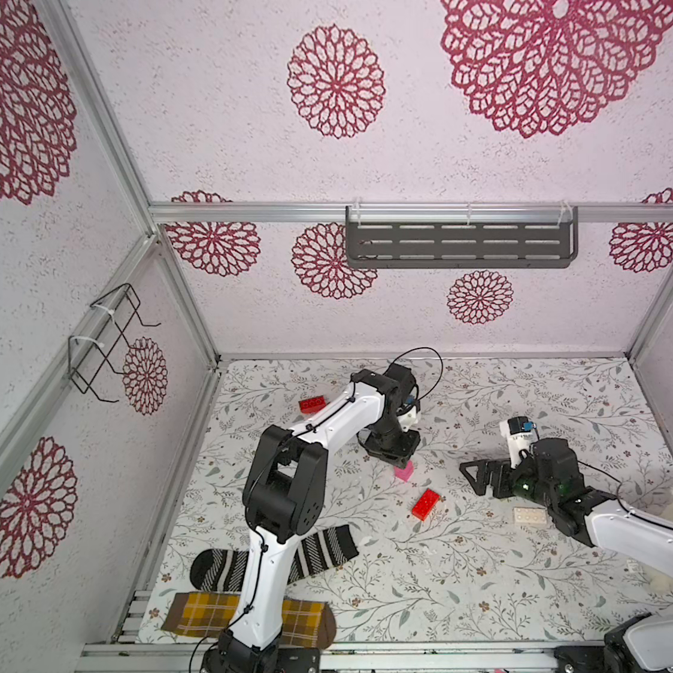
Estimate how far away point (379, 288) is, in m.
1.124
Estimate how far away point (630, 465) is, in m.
1.017
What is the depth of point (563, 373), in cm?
121.0
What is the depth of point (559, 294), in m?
1.145
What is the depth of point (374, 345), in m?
1.258
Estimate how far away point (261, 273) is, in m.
1.079
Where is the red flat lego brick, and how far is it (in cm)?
(429, 500), 94.6 cm
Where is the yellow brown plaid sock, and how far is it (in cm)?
(308, 624), 80.4 cm
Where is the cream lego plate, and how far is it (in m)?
(520, 515), 0.924 m
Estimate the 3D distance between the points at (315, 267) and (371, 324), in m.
0.215
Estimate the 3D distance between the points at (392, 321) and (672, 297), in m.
0.704
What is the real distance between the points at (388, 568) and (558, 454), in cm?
41.0
